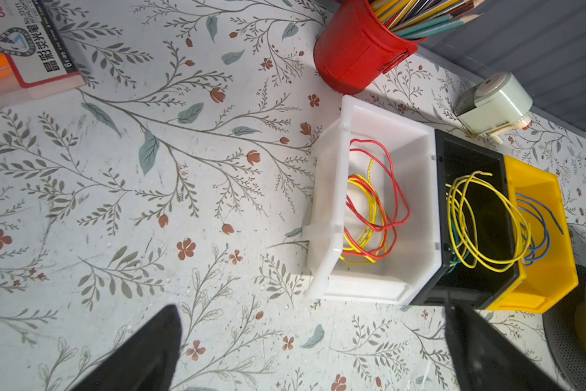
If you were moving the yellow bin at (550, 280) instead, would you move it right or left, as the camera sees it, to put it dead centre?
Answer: left
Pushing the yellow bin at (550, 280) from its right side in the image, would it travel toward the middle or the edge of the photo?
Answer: the middle
